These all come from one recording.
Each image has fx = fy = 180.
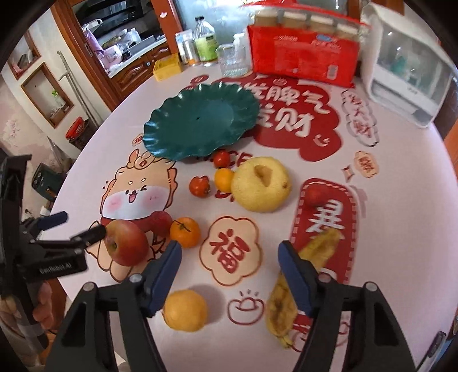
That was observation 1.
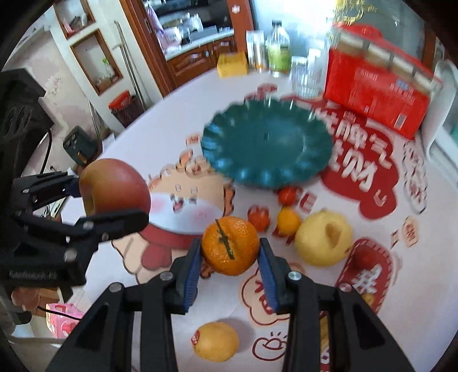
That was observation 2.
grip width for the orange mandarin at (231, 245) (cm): 4
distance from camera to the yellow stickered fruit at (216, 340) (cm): 14
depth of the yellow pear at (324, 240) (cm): 16
